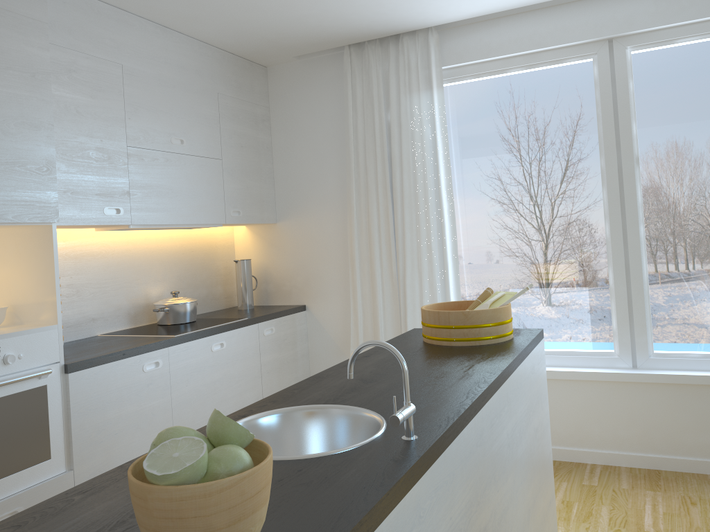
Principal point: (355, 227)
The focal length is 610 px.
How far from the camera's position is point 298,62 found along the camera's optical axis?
4400 millimetres

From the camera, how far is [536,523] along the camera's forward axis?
2259mm

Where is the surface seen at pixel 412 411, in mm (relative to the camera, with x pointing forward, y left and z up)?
(1350, -127, -406)

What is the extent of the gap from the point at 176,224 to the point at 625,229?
2.62 m

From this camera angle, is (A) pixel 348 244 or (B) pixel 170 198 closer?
(B) pixel 170 198

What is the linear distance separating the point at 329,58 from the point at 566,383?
263 cm

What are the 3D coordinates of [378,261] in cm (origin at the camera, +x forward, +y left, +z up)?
(406, -15, -23)

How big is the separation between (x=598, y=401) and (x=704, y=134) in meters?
1.62

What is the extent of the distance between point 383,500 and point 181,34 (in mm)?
3276

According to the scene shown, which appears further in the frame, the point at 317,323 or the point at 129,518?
the point at 317,323

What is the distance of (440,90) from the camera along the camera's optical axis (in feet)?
12.9

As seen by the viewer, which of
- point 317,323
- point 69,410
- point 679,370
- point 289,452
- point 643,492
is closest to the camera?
point 289,452

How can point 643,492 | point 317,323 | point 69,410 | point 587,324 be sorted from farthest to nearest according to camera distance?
point 317,323
point 587,324
point 643,492
point 69,410

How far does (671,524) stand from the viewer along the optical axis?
2.80 metres

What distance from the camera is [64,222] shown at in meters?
2.86

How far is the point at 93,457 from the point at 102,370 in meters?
0.37

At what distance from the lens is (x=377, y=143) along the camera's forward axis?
13.3 ft

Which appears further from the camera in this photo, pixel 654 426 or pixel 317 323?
pixel 317 323

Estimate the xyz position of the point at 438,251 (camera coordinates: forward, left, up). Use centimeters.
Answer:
(392, -53, -16)

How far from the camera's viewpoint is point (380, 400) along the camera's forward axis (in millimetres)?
1682

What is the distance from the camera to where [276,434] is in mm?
1622

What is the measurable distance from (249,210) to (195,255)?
50 cm

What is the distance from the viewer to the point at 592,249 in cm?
365
